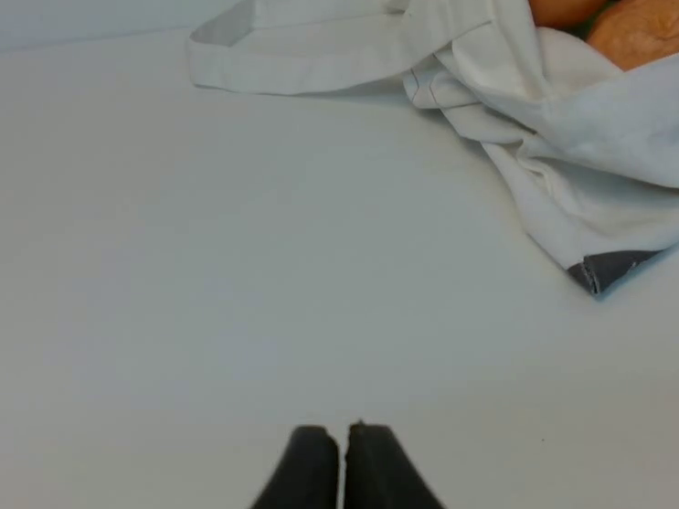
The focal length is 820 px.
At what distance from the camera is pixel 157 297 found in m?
0.352

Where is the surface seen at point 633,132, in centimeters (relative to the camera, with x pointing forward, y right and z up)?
(33.4, 11.7, 4.9)

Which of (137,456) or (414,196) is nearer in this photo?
(137,456)

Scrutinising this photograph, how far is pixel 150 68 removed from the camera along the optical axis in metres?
0.516

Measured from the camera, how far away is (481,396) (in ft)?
0.975

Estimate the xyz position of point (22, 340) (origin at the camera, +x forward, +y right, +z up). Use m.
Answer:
(0.337, -0.130, -0.035)

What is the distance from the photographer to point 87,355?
0.328 metres

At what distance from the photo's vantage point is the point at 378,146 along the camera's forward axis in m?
0.429

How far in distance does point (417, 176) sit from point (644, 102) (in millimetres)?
113

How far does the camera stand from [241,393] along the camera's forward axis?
30.7 centimetres

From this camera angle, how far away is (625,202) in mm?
356

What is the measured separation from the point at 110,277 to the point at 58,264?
0.028 metres

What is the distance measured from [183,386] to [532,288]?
145 mm

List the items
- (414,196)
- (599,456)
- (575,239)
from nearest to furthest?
(599,456), (575,239), (414,196)

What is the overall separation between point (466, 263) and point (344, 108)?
0.147 m

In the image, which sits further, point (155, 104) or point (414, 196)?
point (155, 104)

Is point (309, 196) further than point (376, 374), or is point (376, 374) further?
point (309, 196)

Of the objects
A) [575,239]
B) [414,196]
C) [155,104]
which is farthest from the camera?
[155,104]

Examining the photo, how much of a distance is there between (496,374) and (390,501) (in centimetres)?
22.1

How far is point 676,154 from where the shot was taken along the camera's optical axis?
13.37 inches

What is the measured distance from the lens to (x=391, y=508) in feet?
0.293

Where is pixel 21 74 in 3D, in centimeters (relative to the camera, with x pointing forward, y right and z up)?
(52.3, -20.1, 11.4)

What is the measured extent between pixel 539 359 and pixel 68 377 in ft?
0.592
